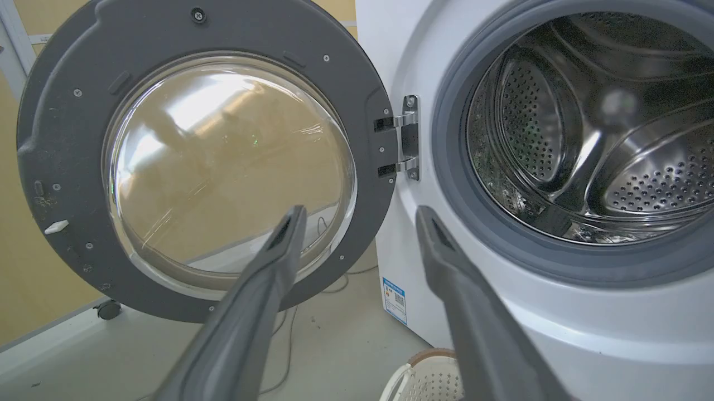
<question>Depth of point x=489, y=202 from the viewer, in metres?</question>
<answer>0.447 m.</answer>
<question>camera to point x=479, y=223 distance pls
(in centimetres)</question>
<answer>41.7 cm.</answer>
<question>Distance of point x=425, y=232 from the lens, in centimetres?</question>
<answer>9.6 cm.</answer>
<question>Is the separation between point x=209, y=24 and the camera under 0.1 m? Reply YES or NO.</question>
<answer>NO.</answer>
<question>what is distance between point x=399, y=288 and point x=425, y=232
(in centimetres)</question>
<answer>55.0 cm.</answer>
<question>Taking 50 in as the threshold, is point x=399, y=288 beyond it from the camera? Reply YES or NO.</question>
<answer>NO.</answer>
